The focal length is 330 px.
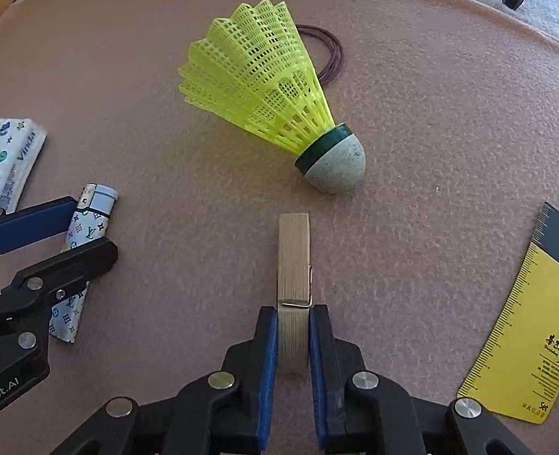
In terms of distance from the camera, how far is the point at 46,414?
5.18 inches

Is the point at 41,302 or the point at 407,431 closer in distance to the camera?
the point at 407,431

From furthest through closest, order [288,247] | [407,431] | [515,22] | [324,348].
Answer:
1. [515,22]
2. [288,247]
3. [324,348]
4. [407,431]

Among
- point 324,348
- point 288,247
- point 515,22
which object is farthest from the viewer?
point 515,22

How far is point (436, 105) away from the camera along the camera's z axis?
0.145 metres

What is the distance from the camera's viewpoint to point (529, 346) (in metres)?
0.105

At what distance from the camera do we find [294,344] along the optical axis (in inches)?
4.52

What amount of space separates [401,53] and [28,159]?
0.794 feet

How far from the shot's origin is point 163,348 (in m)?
0.133

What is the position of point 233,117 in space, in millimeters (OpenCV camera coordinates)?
(-19, -44, 128)

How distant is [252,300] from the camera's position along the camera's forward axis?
0.436ft

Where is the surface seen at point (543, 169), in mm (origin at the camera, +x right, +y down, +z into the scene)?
(132, -30, 126)

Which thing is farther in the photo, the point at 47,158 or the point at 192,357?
the point at 47,158

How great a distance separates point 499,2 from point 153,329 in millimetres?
310

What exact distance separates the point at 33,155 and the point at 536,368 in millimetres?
308

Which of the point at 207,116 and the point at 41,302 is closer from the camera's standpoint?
the point at 41,302

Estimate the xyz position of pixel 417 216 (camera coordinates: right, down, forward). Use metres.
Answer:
(0.058, -0.005, 0.131)

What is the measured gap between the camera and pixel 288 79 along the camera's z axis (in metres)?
0.116

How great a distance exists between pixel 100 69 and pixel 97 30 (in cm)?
6.7

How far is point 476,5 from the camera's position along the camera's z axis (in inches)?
6.24

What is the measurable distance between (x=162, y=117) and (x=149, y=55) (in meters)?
0.063

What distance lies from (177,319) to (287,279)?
53 mm

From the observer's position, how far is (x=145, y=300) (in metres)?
0.141
